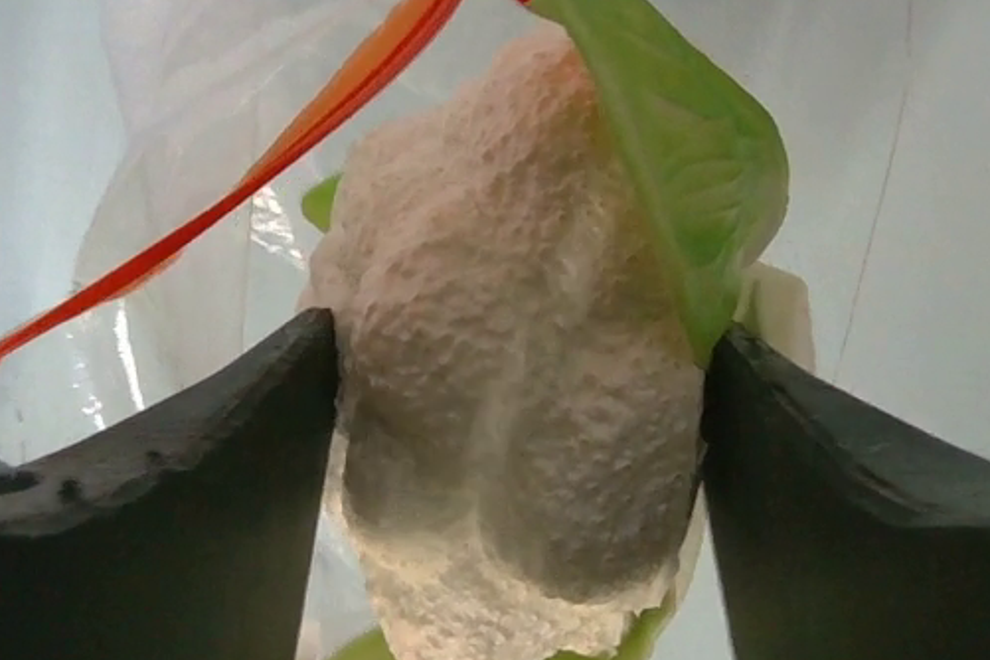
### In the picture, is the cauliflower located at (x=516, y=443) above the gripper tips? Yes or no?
No.

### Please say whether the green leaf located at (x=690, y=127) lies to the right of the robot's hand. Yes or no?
yes

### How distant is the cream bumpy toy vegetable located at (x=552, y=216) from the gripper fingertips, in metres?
0.03 metres in a straight line.

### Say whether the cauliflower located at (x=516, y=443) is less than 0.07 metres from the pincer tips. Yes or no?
yes

